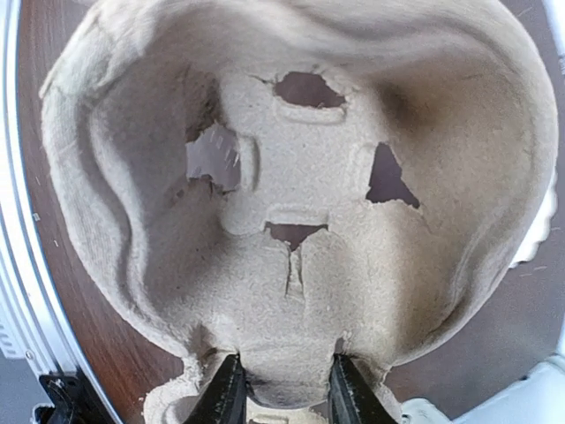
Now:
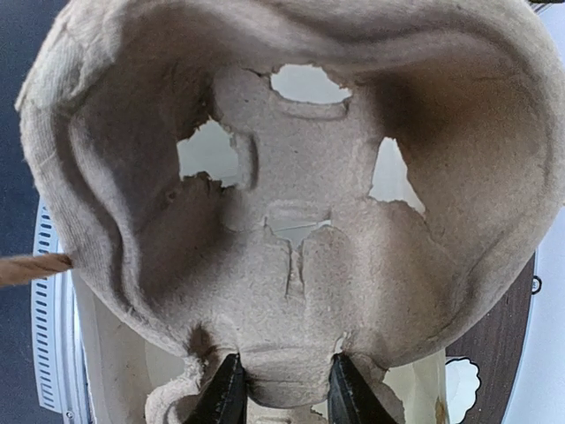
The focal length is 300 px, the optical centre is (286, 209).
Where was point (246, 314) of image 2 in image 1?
moved
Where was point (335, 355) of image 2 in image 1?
moved
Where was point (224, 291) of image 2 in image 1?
moved
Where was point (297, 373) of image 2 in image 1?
moved
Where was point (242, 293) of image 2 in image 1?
moved
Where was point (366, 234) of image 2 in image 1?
moved
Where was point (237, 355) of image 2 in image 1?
moved
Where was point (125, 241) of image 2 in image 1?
moved
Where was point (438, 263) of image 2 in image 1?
moved
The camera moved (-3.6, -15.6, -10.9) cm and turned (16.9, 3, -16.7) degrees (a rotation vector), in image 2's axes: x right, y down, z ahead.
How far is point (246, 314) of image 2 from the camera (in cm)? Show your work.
Match in image 1: it moved, so can't triangulate
Depth ≈ 8.2 cm
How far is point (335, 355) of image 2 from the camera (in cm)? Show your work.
Match in image 1: it moved, so can't triangulate
Depth ≈ 8.2 cm
